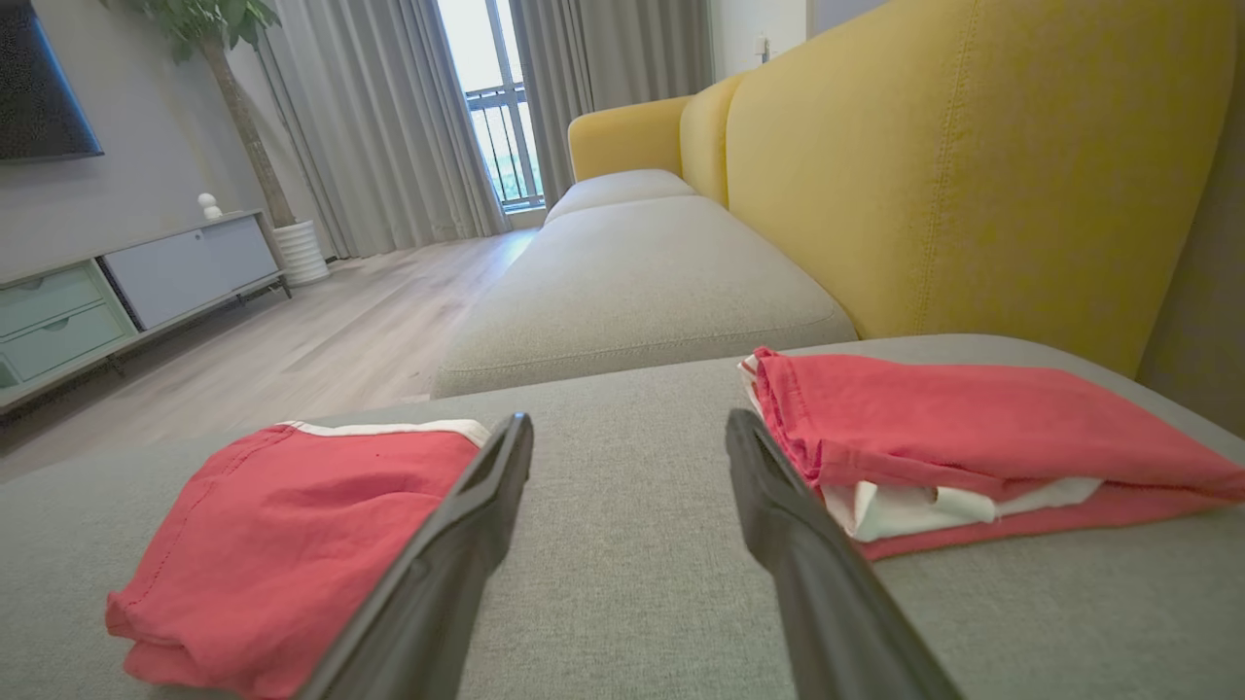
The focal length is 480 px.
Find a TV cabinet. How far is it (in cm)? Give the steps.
Position in the image: (146, 282)
Edges: (106, 250), (143, 341)
Size in the image = sqrt((143 - 106)**2 + (341 - 250)**2) = 98 px
Real size ~ 36.4 cm
Depth = focal length * real size / size in the image = 480 * 36.4 / 98 = 178.3 cm
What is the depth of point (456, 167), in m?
3.443
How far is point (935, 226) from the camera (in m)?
0.490
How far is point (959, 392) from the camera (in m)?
0.263
